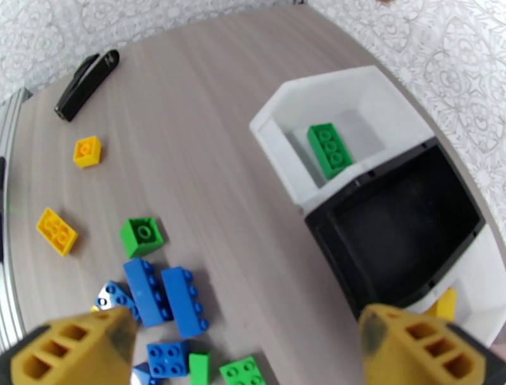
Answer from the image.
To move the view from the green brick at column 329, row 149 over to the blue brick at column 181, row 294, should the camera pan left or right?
left
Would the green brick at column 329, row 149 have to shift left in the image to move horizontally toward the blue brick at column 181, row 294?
yes
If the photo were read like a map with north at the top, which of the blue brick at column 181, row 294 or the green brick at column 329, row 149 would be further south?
the blue brick
